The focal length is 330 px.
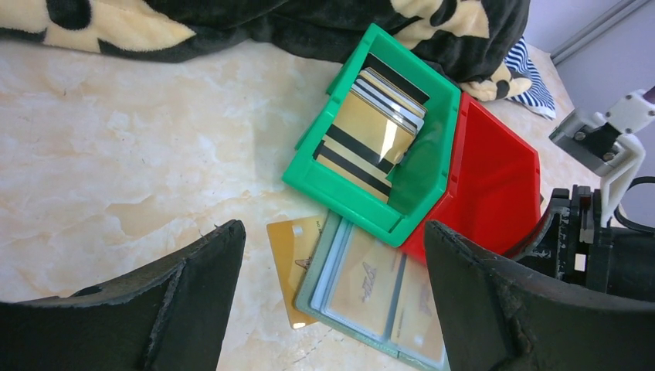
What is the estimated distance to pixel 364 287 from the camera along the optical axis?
292 mm

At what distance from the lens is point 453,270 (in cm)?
11.3

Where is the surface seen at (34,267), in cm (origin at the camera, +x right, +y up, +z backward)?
(-17.8, -4.9, -19.7)

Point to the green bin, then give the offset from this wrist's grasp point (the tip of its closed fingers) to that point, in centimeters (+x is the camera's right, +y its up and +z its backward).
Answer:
(421,182), offset (7.9, 2.2, -14.8)

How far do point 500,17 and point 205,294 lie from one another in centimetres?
45.4

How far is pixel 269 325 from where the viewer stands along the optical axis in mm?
245

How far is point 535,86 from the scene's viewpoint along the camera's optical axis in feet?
1.988

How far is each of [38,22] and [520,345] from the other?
0.331 meters

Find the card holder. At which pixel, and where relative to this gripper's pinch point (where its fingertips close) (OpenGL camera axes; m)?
[371,288], offset (0.034, -0.072, -0.146)

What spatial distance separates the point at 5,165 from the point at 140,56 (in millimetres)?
127

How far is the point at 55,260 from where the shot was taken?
20.3 centimetres

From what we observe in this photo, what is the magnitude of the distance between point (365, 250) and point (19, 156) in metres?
0.265

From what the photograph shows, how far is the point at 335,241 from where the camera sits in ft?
0.964

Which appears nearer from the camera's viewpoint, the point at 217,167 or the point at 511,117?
the point at 217,167

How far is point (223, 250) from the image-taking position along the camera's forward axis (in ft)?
0.398

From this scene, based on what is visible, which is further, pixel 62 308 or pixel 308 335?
pixel 308 335

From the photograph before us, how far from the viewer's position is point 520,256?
249mm

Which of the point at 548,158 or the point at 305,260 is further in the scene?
the point at 548,158

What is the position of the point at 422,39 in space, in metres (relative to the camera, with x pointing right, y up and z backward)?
(0.108, 0.178, -0.403)
